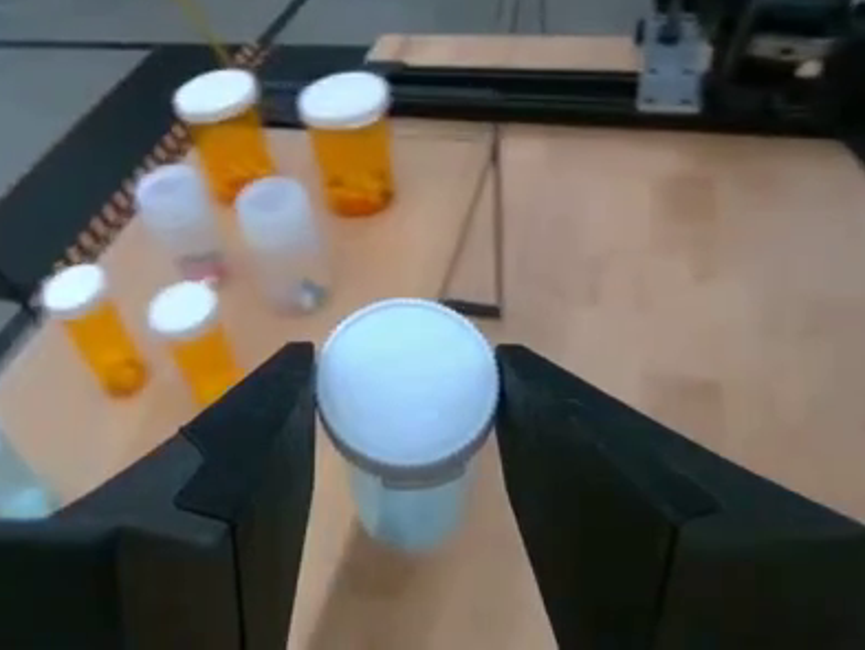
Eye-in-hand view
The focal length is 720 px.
> Give me the width of the white cap near (x=344, y=102), please. Use cm.
Best guess: 4.8 cm.
